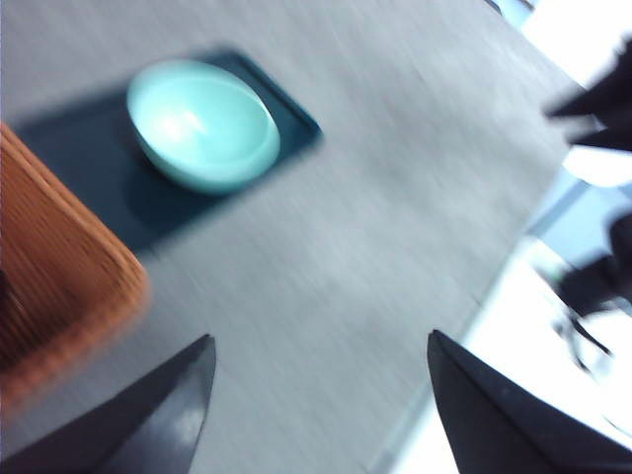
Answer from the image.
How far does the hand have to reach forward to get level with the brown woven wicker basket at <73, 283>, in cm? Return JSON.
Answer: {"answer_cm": 18}
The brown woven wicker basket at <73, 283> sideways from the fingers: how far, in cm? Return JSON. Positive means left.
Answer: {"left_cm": 18}
